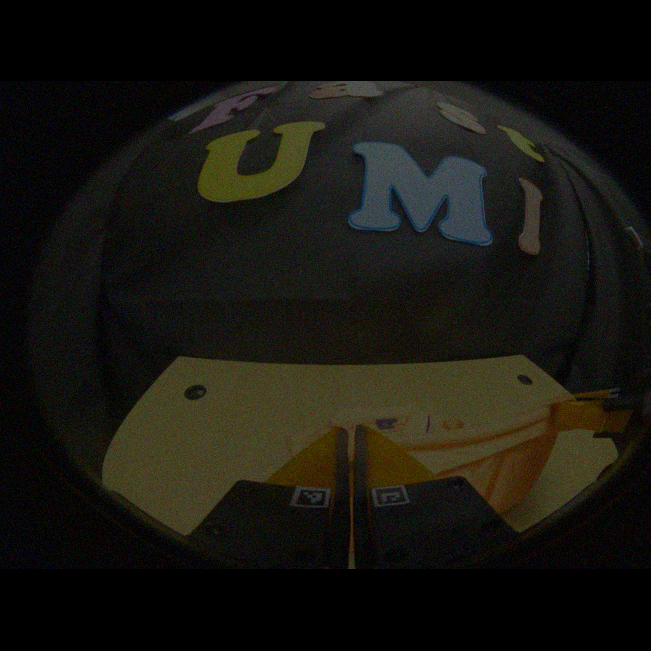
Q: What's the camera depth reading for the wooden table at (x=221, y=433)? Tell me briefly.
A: 319 mm or so.
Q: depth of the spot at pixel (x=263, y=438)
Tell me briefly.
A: Roughly 322 mm.
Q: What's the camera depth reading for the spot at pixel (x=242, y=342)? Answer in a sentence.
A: It's about 542 mm away.
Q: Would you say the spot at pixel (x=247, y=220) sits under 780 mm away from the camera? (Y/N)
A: Y
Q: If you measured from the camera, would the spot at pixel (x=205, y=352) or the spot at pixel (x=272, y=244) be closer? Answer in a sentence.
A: The spot at pixel (x=272, y=244) is closer.
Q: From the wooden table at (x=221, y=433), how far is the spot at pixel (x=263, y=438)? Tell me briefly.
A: Around 84 mm, point to point.
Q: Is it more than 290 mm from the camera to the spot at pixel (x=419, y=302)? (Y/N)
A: Y
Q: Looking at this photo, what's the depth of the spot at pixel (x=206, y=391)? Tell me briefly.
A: 426 mm from the camera.
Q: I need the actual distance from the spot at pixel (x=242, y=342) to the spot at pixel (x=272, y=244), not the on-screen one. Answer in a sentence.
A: My estimate is 288 mm.
